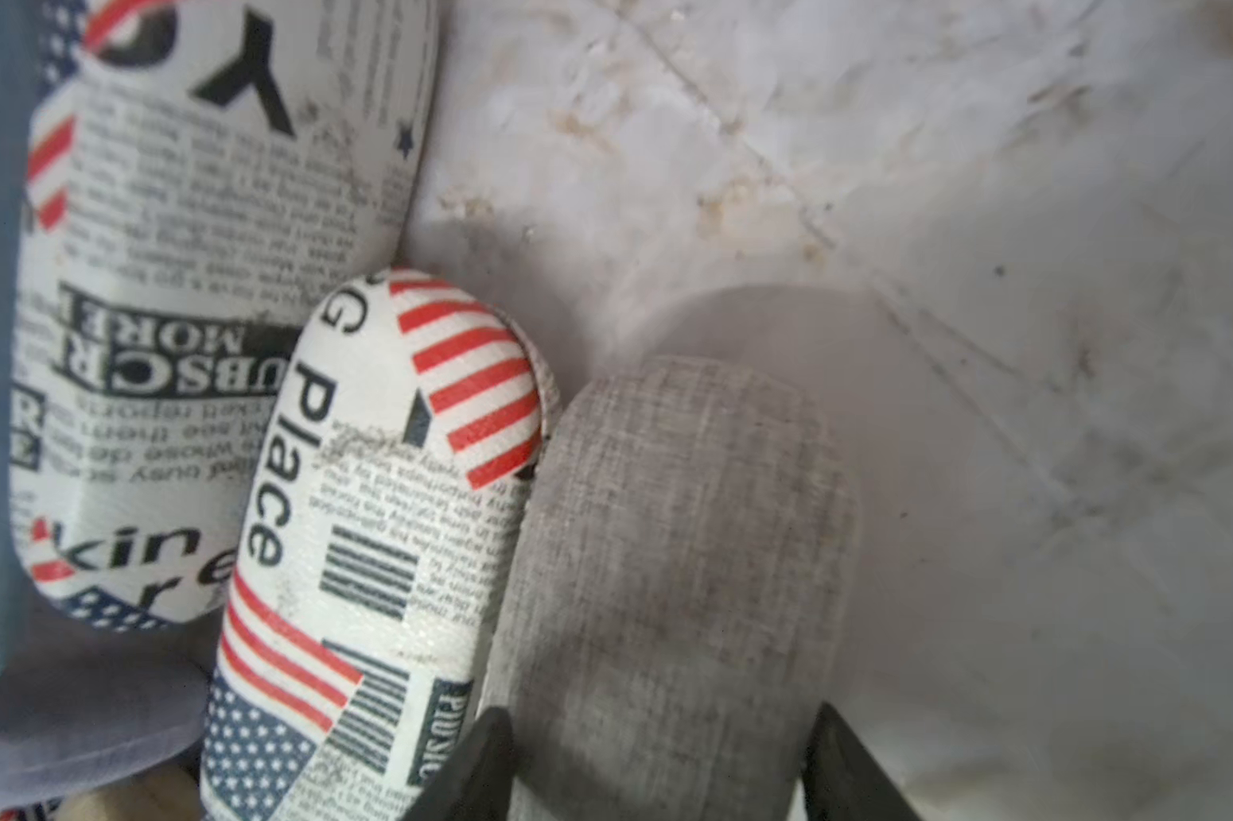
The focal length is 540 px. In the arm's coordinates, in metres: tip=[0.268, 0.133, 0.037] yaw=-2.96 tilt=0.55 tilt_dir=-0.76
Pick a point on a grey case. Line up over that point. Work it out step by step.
Grey case: at (676, 551)
Spot straight below the gripper: (662, 735)
Offset right in the image ≈ 0.005 m
Offset up in the image ≈ 0.033 m
Image right, in the arm's axes = (cos(yaw), sin(yaw)) = (cos(-2.96), sin(-2.96)) = (-0.984, -0.181)
Image up, in the arm's axes = (-sin(yaw), cos(yaw)) = (0.181, -0.984)
Move = offset right * image right + offset up * image up = 0.005 * (-0.984, -0.181) + 0.033 * (0.181, -0.984) = (0.001, -0.033) m
New position = tip + move = (0.268, 0.133) + (0.001, -0.033) = (0.269, 0.100) m
Length of the move = sqrt(0.001^2 + (-0.033)^2) = 0.033 m
Lined up before the move (within 0.02 m)? 0.033 >= 0.02, so no
